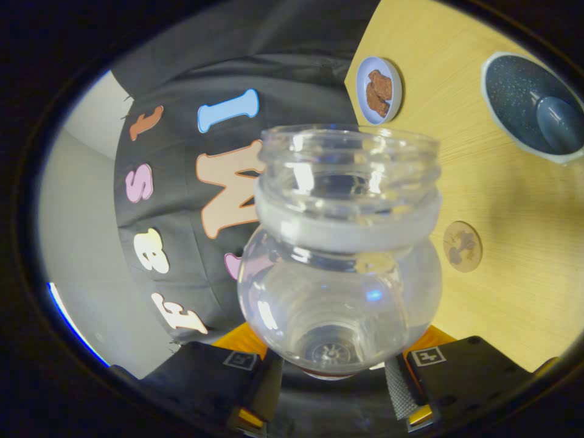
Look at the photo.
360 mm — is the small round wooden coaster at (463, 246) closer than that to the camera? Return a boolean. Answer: true
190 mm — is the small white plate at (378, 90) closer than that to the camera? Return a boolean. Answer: false
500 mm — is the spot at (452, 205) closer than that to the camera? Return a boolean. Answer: true
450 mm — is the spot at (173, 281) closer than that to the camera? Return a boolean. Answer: false
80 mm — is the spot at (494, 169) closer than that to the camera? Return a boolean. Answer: false
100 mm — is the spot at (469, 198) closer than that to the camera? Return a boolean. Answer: false
